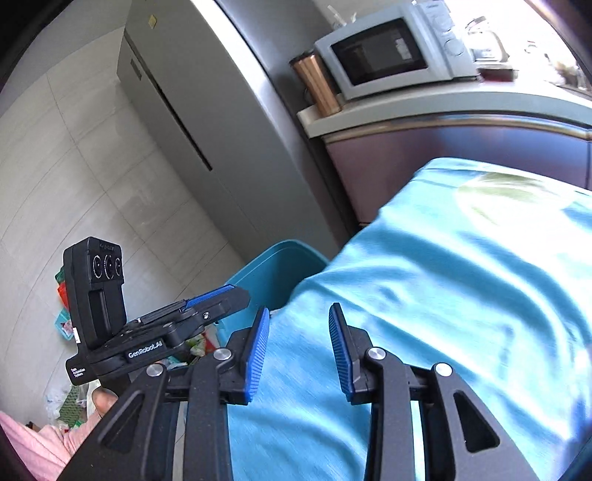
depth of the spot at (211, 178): 958 mm
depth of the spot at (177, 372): 67 mm
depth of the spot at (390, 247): 214 mm
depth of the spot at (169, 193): 1162 mm
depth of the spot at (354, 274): 213 mm
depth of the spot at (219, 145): 732 mm
